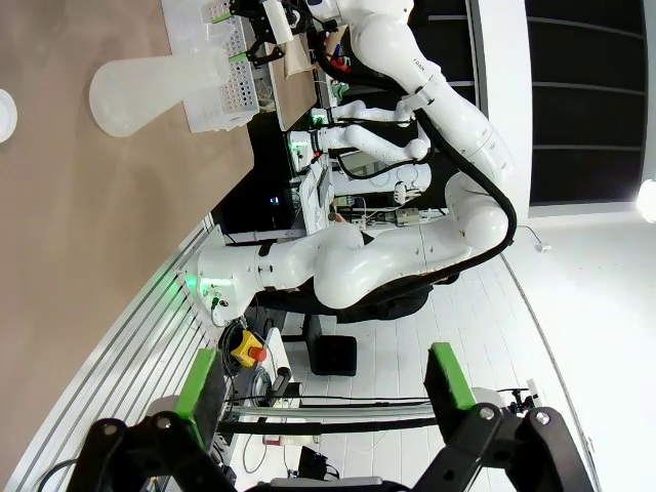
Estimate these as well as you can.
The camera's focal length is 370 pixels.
Question: How far from the camera would you say pixel (513, 382) is? A rough figure will do.
Answer: about 8 feet

Question: Say the depth of pixel (331, 190). A rough figure will do.
Answer: about 10 feet

Question: Is the empty conical flask at pixel (155, 86) in excess of 3 feet from the lens? (Y/N)
Answer: N

Question: Give me the depth of pixel (612, 127). A rough figure will do.
Answer: about 13 feet

Question: Say the depth of pixel (417, 425). A rough figure will do.
Answer: about 2 feet

Question: depth of pixel (560, 174)
A rough figure will do.
Answer: about 14 feet

Question: Work out how far pixel (606, 55) is from the camera's viewpoint. A rough figure will do.
Answer: about 11 feet

Question: Now find how far pixel (417, 425) is from the empty conical flask at pixel (155, 86). A rough figure will do.
Answer: about 2 feet

